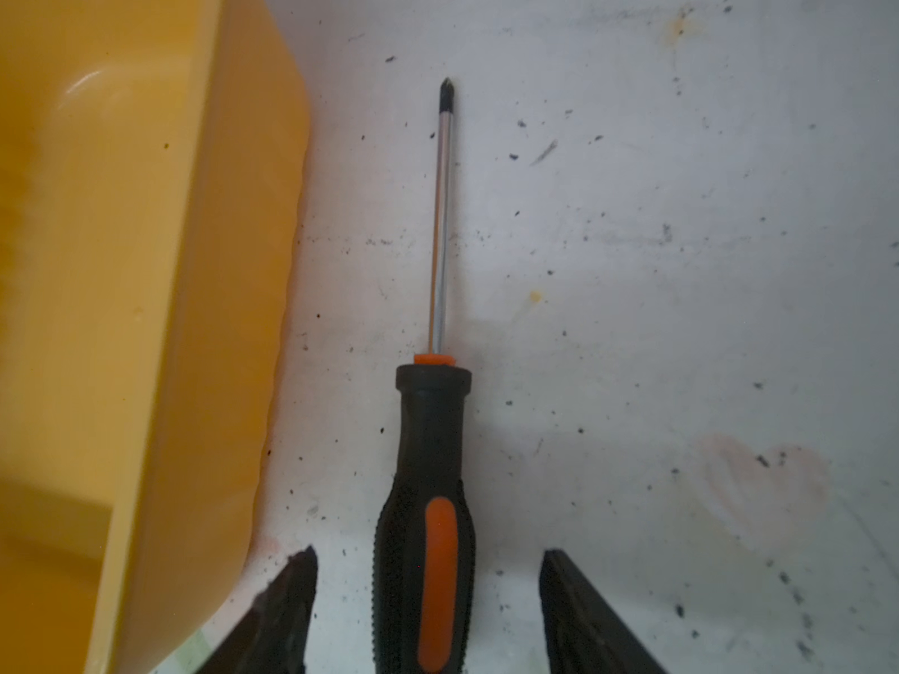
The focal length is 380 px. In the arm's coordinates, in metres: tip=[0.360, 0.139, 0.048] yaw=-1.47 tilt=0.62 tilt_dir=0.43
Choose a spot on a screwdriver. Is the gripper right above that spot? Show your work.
Screwdriver: pixel (428, 526)
Going straight down, the gripper lands at: (427, 564)
Error right in the image: about 0.000 m
Error up in the image: about 0.008 m
Image right, in the arm's axes = (cos(yaw), sin(yaw)) = (cos(-1.47), sin(-1.47)) = (0.101, -0.995)
Image up, in the arm's axes = (-sin(yaw), cos(yaw)) = (0.995, 0.101)
Move = error right * image right + error up * image up = 0.000 * (0.101, -0.995) + 0.008 * (0.995, 0.101) = (0.008, 0.001) m
Target = tip + move = (0.360, 0.139) + (0.008, 0.001) = (0.368, 0.140) m
Distance to move = sqrt(0.008^2 + 0.001^2) = 0.008 m
Lined up (within 0.02 m)? 0.008 < 0.02, so yes
